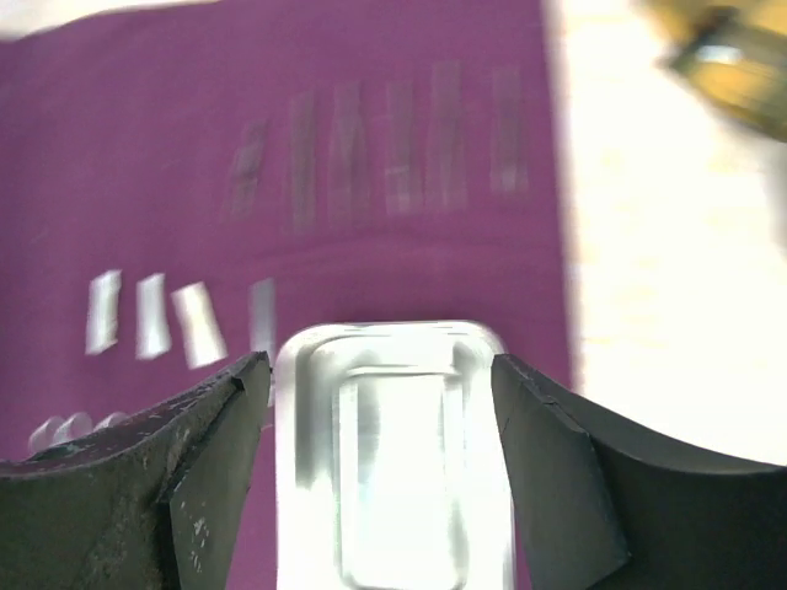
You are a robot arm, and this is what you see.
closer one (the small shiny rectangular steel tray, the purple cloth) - the small shiny rectangular steel tray
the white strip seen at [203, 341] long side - 0.073 meters
